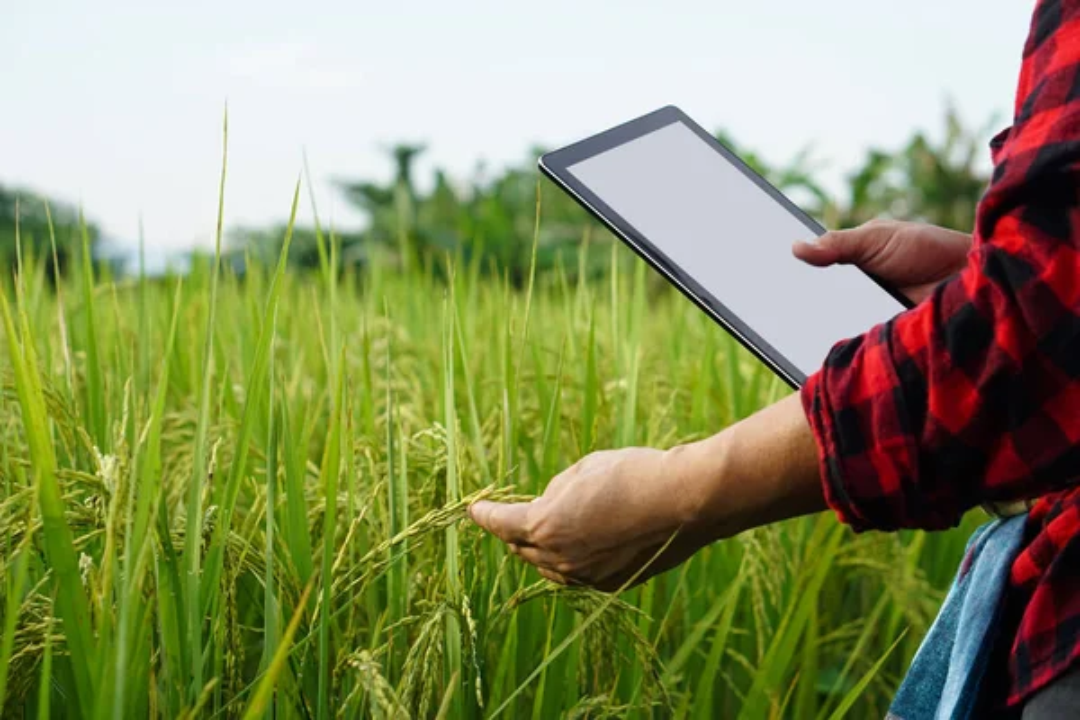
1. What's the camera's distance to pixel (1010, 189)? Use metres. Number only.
0.80
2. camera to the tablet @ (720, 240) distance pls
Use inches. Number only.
43
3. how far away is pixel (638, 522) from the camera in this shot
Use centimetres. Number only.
92
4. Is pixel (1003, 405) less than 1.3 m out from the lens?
yes
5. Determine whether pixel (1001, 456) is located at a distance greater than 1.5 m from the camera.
no
